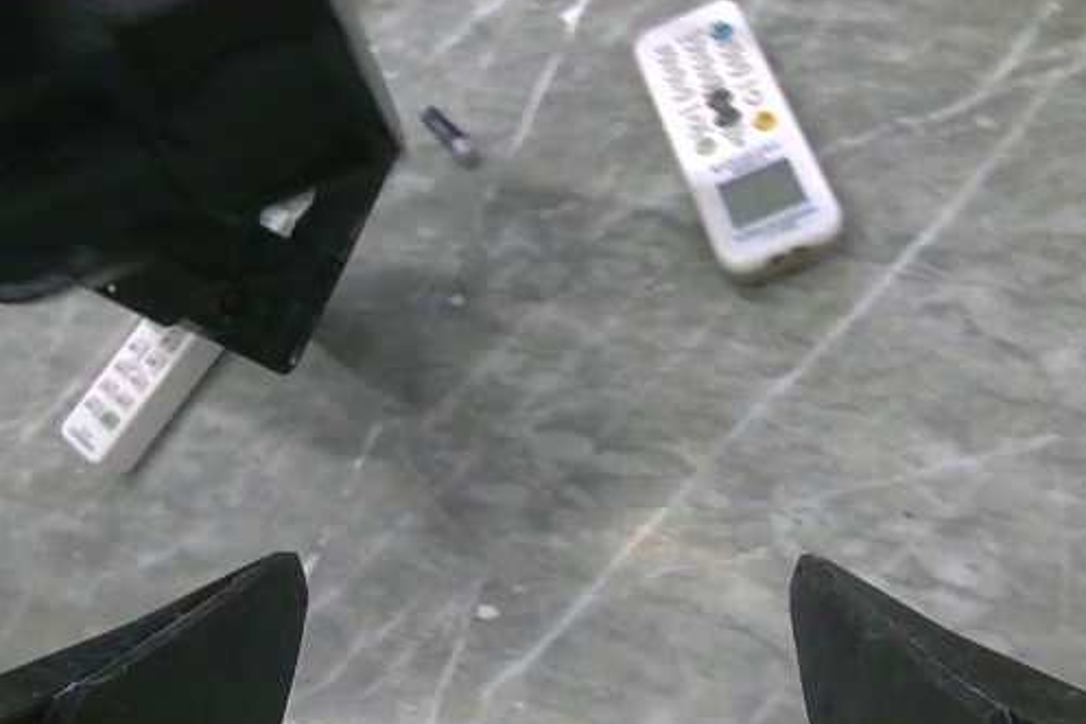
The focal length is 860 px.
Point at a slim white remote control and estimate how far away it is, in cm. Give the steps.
Pixel: (763, 197)
Edges: (679, 166), (793, 116)
Size in pixels = √((793 - 679)² + (166 - 116)²) = 124 px
Actual size ≈ 4.8 cm
Depth = focal length × actual size / size in pixels = 860 × 4.8 / 124 = 33.3 cm
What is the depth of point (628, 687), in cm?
31.1
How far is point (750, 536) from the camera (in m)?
0.315
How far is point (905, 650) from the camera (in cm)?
9.9
